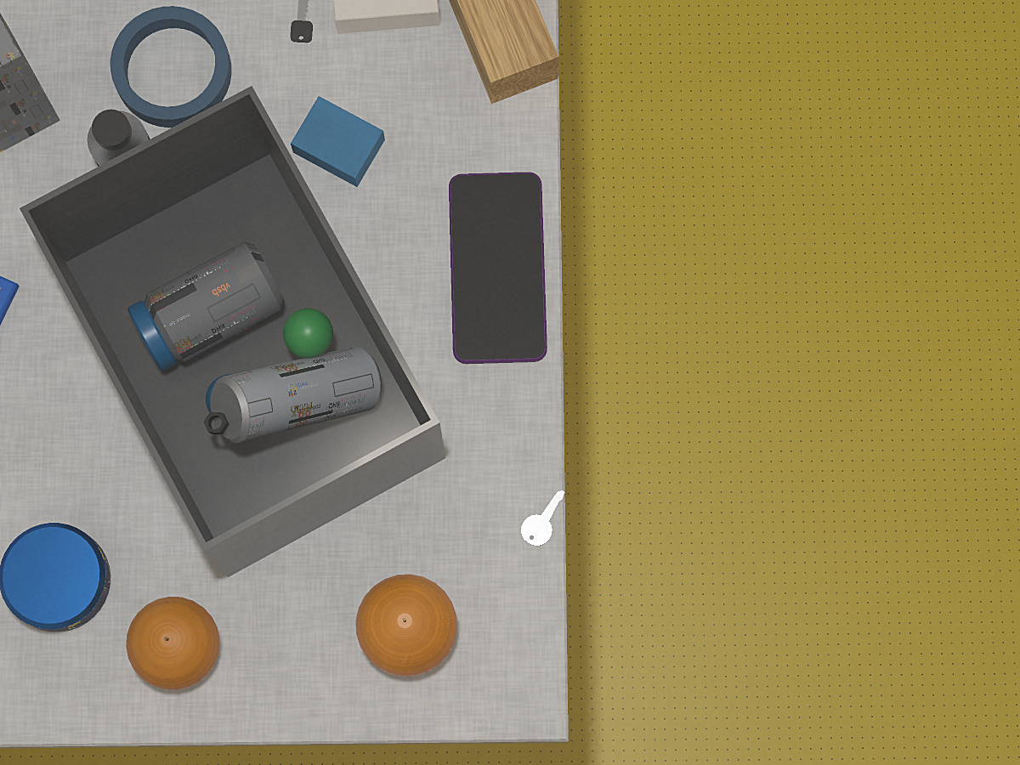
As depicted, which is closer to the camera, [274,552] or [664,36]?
[274,552]

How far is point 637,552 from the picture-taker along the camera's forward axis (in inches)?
112.65

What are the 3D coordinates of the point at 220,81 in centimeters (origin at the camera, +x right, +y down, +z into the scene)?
(-24.0, -24.9, 209.0)

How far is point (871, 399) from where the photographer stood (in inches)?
113.96

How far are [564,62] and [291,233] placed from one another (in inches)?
37.43

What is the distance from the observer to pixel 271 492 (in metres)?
2.047

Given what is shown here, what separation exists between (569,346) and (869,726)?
1.796 ft

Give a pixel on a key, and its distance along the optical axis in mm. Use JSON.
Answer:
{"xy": [541, 524], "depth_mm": 2041}

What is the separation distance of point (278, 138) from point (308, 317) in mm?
149

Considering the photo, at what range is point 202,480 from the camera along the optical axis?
2048 millimetres

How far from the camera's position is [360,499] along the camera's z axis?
202.3 centimetres

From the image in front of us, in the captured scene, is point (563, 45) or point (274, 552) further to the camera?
point (563, 45)

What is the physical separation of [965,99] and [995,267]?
0.204 meters

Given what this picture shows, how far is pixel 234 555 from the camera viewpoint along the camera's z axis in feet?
6.417

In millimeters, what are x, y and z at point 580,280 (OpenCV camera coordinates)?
(82, -117, 2921)

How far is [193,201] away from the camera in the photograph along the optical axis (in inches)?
82.37

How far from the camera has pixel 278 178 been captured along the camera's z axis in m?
2.096

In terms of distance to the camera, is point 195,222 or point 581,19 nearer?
point 195,222
